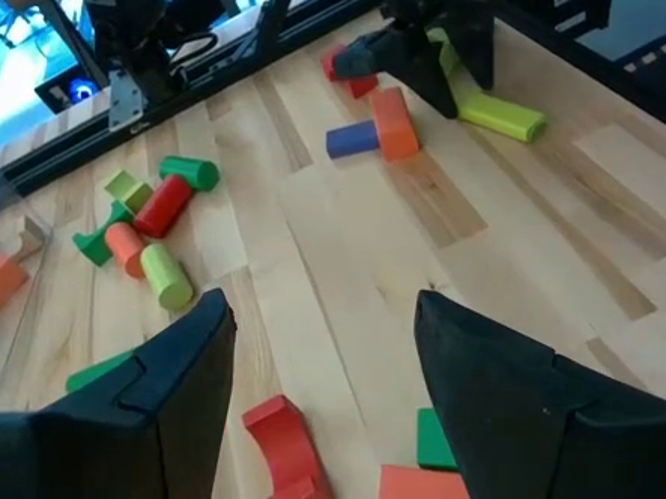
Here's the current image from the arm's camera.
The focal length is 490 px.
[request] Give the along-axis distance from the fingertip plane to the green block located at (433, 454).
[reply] 102 millimetres.
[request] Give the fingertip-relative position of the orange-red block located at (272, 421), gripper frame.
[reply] Left 15 millimetres, down 149 millimetres, forward 137 millimetres.
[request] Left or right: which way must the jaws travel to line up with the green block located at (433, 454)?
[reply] Right.
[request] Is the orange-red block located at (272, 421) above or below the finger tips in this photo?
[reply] Below.
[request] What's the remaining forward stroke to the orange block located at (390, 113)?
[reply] 327 millimetres.
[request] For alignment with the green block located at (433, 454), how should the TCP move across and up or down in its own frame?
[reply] Right 70 millimetres, down 140 millimetres.
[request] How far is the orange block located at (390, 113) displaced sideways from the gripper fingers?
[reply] Right 82 millimetres.
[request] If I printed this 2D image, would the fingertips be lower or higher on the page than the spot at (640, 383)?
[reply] Higher.
